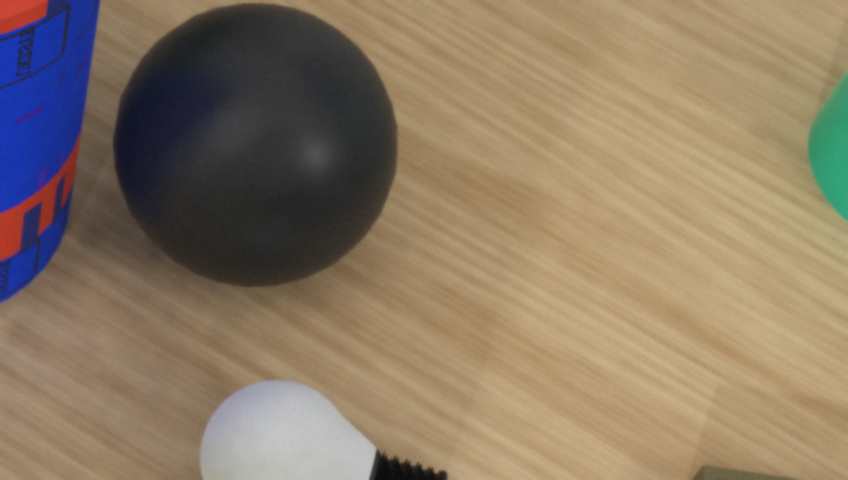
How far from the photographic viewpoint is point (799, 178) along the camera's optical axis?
51.6 centimetres

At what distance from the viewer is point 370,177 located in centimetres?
41.8

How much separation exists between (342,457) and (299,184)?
0.198 ft

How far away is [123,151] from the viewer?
41.8 cm

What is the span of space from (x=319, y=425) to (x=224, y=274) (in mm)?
46

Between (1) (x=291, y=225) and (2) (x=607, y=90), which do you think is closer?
(1) (x=291, y=225)

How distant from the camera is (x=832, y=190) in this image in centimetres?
51.1

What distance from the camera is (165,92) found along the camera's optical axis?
409 millimetres

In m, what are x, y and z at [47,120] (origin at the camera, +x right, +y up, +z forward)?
(-0.077, 0.025, 0.380)

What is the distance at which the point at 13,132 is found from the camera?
37.3 cm

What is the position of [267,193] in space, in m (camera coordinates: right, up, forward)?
(-0.034, 0.010, 0.404)

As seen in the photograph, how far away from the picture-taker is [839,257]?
1.650 ft

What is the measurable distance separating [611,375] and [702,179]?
0.073m

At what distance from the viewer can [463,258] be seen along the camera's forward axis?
473 mm

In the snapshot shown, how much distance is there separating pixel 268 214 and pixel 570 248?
0.346 feet

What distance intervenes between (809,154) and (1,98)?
0.819 feet

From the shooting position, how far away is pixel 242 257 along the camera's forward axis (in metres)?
0.415

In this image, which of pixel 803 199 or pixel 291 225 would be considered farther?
pixel 803 199

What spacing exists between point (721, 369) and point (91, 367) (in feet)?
0.523

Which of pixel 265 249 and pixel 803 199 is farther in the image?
pixel 803 199

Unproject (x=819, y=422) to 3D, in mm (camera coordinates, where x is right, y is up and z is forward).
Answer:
(101, -46, 470)
